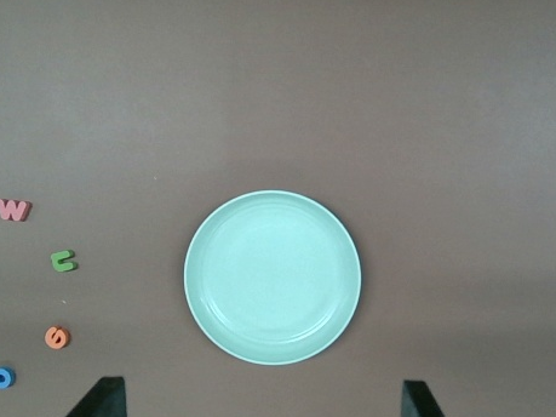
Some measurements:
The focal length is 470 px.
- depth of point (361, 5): 0.52 m
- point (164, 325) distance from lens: 0.56 m
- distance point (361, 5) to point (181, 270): 0.37 m
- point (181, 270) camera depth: 0.56 m
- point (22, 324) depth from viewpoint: 0.58 m
